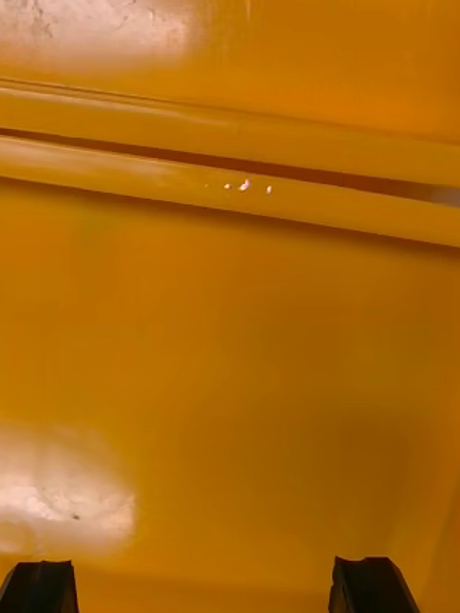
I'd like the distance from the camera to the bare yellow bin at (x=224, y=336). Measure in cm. 29.9 centimeters, roughly.
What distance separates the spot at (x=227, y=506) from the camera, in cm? 32.7 centimeters from the camera.
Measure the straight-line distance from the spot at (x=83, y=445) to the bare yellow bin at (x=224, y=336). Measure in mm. They're about 101 millimeters apart.
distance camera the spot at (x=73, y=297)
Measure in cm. I'd say 29.0 centimeters.
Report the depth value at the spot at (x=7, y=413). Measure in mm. Approximately 307 millimeters.
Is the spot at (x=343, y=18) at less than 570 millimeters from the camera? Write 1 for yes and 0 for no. 1
